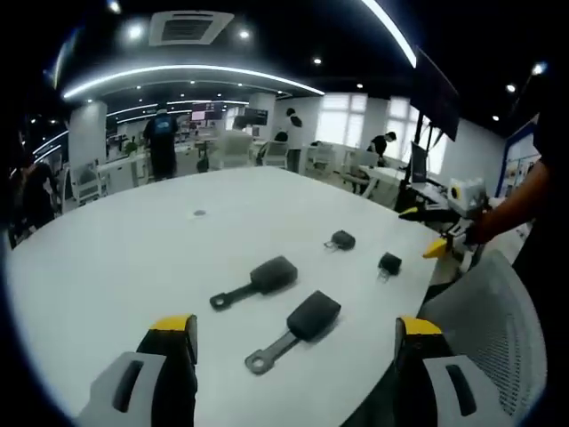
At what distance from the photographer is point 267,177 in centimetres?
96.3

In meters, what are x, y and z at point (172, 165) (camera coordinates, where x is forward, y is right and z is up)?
(1.976, -1.554, 0.796)

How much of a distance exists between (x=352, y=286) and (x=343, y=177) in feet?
9.803

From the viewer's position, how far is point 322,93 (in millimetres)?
4395

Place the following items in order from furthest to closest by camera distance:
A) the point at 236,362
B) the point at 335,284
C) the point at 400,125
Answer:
the point at 400,125, the point at 335,284, the point at 236,362

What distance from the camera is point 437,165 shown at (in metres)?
2.886

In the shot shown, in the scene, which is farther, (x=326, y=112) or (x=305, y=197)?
(x=326, y=112)

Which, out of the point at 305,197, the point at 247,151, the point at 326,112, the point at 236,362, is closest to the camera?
the point at 236,362

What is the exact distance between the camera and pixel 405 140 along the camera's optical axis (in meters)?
3.358

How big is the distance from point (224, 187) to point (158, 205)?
30.1 centimetres

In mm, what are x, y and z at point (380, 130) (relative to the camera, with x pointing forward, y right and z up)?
(3702, 2091, 2316)

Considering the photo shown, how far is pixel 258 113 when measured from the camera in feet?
11.999

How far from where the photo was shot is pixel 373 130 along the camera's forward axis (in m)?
3.819

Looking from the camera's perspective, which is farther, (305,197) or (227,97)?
(227,97)

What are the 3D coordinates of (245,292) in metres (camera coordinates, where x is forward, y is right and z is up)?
(0.294, -0.079, -0.108)

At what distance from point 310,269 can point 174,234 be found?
344mm

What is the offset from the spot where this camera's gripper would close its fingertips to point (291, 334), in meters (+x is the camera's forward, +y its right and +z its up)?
(0.116, -0.006, -0.091)

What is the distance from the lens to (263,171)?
3.599 ft

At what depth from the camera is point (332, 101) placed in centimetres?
431.6

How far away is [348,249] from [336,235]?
4.6 cm

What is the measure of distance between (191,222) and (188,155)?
251.7 centimetres

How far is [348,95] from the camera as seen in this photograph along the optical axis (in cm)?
395.9

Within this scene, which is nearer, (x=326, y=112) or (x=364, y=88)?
(x=364, y=88)

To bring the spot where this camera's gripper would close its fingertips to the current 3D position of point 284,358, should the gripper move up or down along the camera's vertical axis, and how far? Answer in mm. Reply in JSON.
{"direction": "down", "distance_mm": 111}

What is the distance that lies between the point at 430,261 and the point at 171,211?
0.804m

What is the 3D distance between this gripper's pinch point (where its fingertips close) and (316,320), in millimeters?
140

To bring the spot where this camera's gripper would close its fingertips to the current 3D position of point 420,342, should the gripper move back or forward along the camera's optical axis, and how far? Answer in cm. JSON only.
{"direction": "back", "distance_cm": 5.2}
